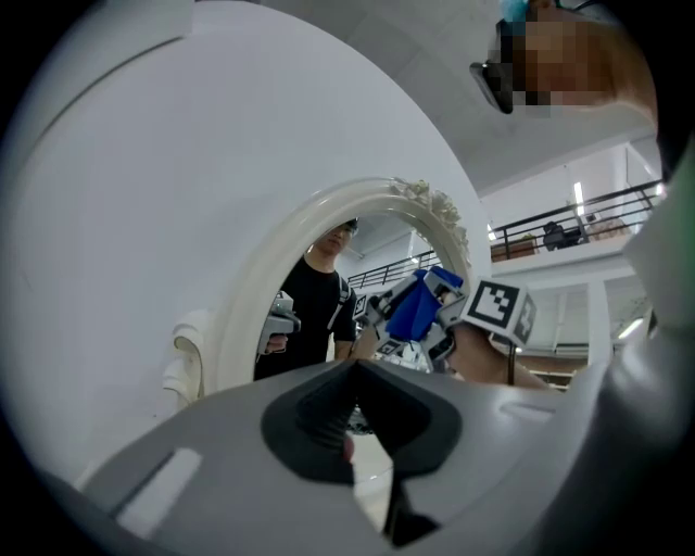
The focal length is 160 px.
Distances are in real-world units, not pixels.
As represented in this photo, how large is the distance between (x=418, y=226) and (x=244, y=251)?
0.360m

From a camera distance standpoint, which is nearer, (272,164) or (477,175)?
(272,164)

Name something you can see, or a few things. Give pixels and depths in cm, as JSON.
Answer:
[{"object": "cloth", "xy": [413, 310], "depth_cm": 30.8}]

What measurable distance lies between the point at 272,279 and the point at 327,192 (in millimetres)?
137

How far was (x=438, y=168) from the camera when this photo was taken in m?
0.479

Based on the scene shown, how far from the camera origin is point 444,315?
20.4cm

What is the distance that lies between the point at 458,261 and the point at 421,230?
0.125m

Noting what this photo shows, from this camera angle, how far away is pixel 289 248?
17.6 centimetres

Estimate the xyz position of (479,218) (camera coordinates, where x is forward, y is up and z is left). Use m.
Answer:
(0.646, 0.290, -0.616)

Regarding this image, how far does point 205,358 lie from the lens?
121 millimetres

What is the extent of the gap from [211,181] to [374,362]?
281mm

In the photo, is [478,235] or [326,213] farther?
[478,235]

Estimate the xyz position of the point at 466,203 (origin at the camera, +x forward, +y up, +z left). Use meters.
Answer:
(0.569, 0.316, -0.481)

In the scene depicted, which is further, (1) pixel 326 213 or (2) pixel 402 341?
(2) pixel 402 341

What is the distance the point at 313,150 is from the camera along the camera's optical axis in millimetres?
240

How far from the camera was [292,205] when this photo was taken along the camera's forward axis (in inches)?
8.19

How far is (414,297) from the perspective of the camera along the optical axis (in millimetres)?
316

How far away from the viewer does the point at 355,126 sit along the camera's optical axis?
0.303m
